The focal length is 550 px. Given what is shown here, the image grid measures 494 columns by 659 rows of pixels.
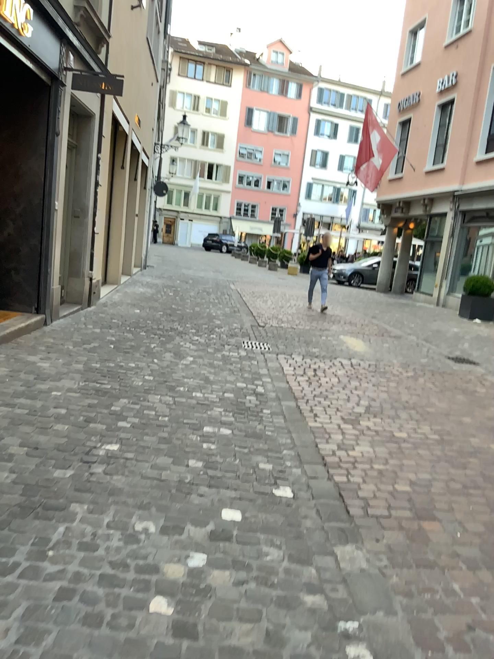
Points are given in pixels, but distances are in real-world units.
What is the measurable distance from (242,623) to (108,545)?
63 centimetres

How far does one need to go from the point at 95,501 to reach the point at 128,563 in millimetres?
498

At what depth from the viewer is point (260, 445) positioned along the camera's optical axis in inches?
142

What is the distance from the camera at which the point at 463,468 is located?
3354 millimetres

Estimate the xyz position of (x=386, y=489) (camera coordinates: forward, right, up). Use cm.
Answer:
(312, 80, -95)

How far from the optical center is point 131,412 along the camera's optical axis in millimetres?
3803

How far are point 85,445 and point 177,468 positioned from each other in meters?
0.56

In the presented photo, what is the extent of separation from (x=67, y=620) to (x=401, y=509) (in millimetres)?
1786

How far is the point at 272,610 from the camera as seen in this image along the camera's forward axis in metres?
1.97

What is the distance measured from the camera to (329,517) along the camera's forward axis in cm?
275

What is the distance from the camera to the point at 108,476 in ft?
9.17

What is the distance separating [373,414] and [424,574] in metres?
2.28

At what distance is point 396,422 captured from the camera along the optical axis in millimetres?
4332

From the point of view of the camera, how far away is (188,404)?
4.18 metres

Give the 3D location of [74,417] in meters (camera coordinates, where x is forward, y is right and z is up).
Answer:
(3.53, -1.10, -0.61)

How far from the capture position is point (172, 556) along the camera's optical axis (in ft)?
7.21

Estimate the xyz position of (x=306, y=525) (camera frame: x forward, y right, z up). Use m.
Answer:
(2.64, 0.29, -0.98)
